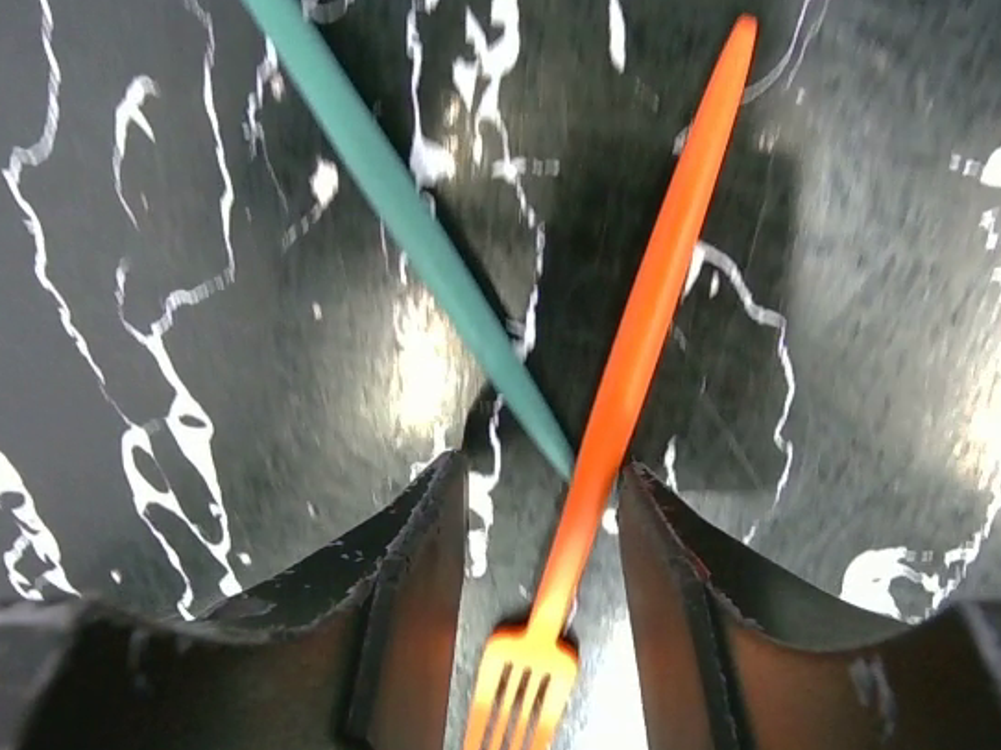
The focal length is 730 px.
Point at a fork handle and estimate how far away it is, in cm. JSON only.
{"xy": [662, 272], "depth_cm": 12.7}
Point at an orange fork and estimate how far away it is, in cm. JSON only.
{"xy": [527, 673], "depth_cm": 17.4}
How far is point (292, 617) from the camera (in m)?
0.073
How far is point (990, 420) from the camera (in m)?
0.135
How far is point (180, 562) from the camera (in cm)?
18.0
